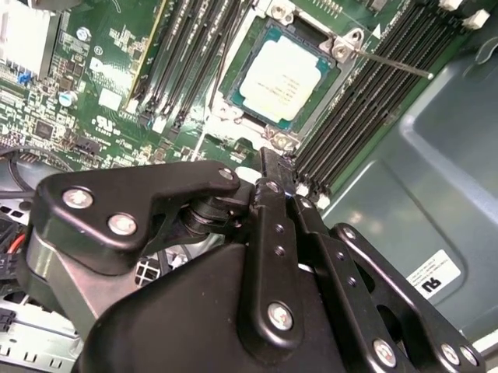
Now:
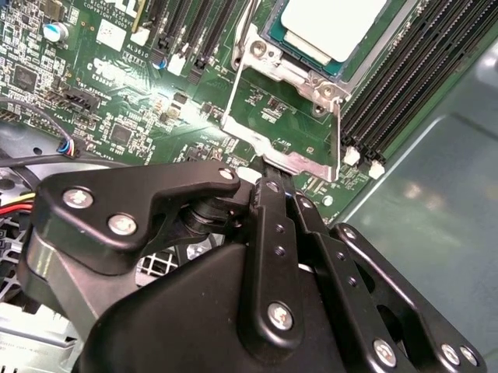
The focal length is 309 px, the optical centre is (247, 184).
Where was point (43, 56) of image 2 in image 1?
[58, 114]
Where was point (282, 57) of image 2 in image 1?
[242, 116]
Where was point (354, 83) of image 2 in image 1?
[303, 133]
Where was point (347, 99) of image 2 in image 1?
[297, 147]
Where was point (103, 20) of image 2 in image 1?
[103, 89]
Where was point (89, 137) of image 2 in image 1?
hidden
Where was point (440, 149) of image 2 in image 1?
[370, 188]
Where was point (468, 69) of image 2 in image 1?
[394, 123]
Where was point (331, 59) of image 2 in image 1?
[281, 118]
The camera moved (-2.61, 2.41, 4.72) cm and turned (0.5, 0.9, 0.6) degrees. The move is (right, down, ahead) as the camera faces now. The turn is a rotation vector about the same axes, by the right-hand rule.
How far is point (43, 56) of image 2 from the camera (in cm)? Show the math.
Match in image 1: (58, 114)
Lens distortion: small
Without the rotation = (58, 114) rotated by (-0.5, -0.9, -0.6) degrees = (51, 118)
Disparity in y = 118 - 56 = 62 px
Pixels from centre = 118 - 184 = -66 px
Depth = (focal length × move down - pixels from centre × move ahead) / disparity = (309 × 2.41 - (-66) × 4.72) / 62 = (744.69 - (-311.52)) / 62 = 1056.21 / 62 = 17.0 cm
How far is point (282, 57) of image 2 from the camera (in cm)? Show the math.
Match in image 1: (242, 116)
Lens distortion: small
Without the rotation = (242, 116) rotated by (-0.5, -0.9, -0.6) degrees = (236, 119)
Disparity in y = 119 - 57 = 62 px
Pixels from centre = 119 - 184 = -65 px
Depth = (focal length × move down - pixels from centre × move ahead) / disparity = (309 × 2.41 - (-65) × 4.72) / 62 = (744.69 - (-306.8)) / 62 = 1051.49 / 62 = 17.0 cm
